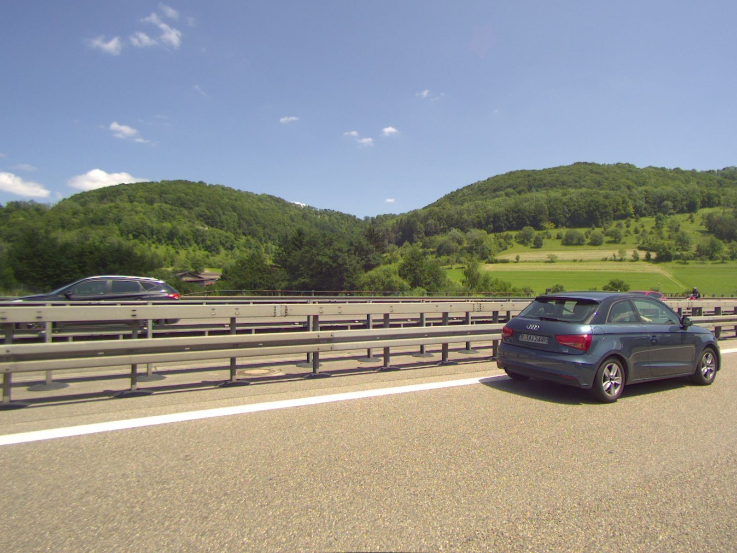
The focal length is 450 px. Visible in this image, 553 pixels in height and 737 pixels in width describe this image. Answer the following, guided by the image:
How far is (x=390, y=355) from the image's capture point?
365 inches

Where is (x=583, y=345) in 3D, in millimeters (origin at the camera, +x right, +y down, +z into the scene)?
(2680, 824, 5584)

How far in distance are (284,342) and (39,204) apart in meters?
13.2

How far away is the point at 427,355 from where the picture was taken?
940cm

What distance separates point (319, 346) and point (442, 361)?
8.65ft

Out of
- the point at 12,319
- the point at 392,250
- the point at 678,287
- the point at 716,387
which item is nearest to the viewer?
the point at 12,319

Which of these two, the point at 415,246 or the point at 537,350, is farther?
the point at 415,246

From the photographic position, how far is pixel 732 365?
8331 millimetres

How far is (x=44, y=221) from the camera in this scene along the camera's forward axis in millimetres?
16865

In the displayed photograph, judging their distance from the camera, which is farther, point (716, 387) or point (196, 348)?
point (716, 387)

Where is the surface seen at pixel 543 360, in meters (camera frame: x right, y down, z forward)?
(2.20, 1.01, 5.63)

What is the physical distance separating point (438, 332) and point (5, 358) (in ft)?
20.3

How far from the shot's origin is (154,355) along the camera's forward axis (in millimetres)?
5891

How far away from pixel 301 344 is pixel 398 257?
70139 millimetres

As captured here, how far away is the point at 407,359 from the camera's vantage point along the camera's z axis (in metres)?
8.95

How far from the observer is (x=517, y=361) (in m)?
5.85

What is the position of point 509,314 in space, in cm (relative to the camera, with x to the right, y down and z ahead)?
(191, 50, 611)

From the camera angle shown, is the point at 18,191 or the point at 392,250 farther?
the point at 392,250

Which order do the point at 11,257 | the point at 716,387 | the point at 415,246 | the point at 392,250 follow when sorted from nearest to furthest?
1. the point at 716,387
2. the point at 11,257
3. the point at 415,246
4. the point at 392,250

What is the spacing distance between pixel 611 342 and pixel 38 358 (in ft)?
22.9

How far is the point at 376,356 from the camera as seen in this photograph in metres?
9.25

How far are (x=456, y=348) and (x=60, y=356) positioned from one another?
761 centimetres

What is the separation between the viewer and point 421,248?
244 ft
